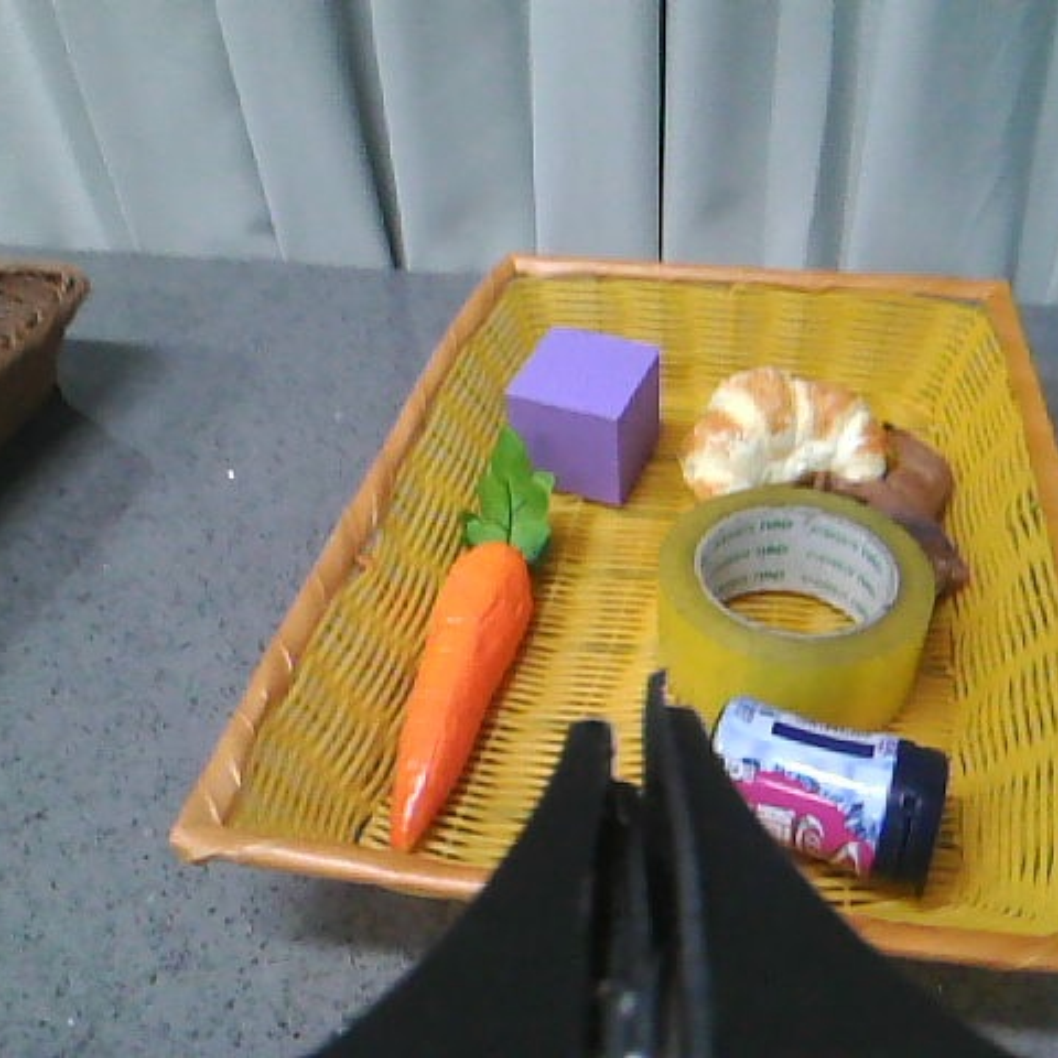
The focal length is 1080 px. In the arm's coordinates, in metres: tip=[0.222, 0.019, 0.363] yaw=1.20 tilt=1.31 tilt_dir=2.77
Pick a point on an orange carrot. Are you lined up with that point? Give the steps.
Orange carrot: pixel (459, 668)
Going straight down, the gripper lands: below the image
Gap right in the image ≈ -0.073 m
Gap up in the image ≈ 0.229 m
Image right, in the arm's axes = (cos(yaw), sin(yaw)) = (cos(1.20), sin(1.20)) = (0.362, 0.932)
Image up, in the arm's axes = (-sin(yaw), cos(yaw)) = (-0.932, 0.362)
Move = gap right · image right + gap up · image up = -0.073 · (0.362, 0.932) + 0.229 · (-0.932, 0.362) = (-0.240, 0.015) m
Target = tip + move = (0.222, 0.019) + (-0.240, 0.015) = (-0.018, 0.034) m
Length of the move = √((-0.240)² + 0.015²) = 0.240 m
Lined up (within 0.02 m)? 0.240 ≥ 0.02, so no
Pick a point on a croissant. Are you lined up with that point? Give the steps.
Croissant: pixel (787, 430)
Going straight down, the gripper lands: below the image
Gap right in the image ≈ 0.071 m
Gap up in the image ≈ 0.366 m
Image right, in the arm's axes = (cos(yaw), sin(yaw)) = (cos(1.20), sin(1.20)) = (0.362, 0.932)
Image up, in the arm's axes = (-sin(yaw), cos(yaw)) = (-0.932, 0.362)
Move = gap right · image right + gap up · image up = 0.071 · (0.362, 0.932) + 0.366 · (-0.932, 0.362) = (-0.315, 0.199) m
Target = tip + move = (0.222, 0.019) + (-0.315, 0.199) = (-0.093, 0.218) m
Length of the move = √((-0.315)² + 0.199²) = 0.373 m
Lined up (within 0.02 m)? 0.373 ≥ 0.02, so no
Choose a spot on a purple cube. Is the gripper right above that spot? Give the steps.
Purple cube: pixel (583, 413)
Going straight down, the gripper lands: below the image
Gap right in the image ≈ -0.025 m
Gap up in the image ≈ 0.358 m
Image right, in the arm's axes = (cos(yaw), sin(yaw)) = (cos(1.20), sin(1.20)) = (0.362, 0.932)
Image up, in the arm's axes = (-sin(yaw), cos(yaw)) = (-0.932, 0.362)
Move = gap right · image right + gap up · image up = -0.025 · (0.362, 0.932) + 0.358 · (-0.932, 0.362) = (-0.343, 0.106) m
Target = tip + move = (0.222, 0.019) + (-0.343, 0.106) = (-0.121, 0.125) m
Length of the move = √((-0.343)² + 0.106²) = 0.359 m
Lined up (within 0.02 m)? 0.359 ≥ 0.02, so no
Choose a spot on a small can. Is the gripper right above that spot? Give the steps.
Small can: pixel (829, 790)
Going straight down, the gripper lands: below the image
Gap right in the image ≈ 0.058 m
Gap up in the image ≈ 0.159 m
Image right, in the arm's axes = (cos(yaw), sin(yaw)) = (cos(1.20), sin(1.20)) = (0.362, 0.932)
Image up, in the arm's axes = (-sin(yaw), cos(yaw)) = (-0.932, 0.362)
Move = gap right · image right + gap up · image up = 0.058 · (0.362, 0.932) + 0.159 · (-0.932, 0.362) = (-0.127, 0.112) m
Target = tip + move = (0.222, 0.019) + (-0.127, 0.112) = (0.095, 0.131) m
Length of the move = √((-0.127)² + 0.112²) = 0.169 m
Lined up (within 0.02 m)? 0.169 ≥ 0.02, so no
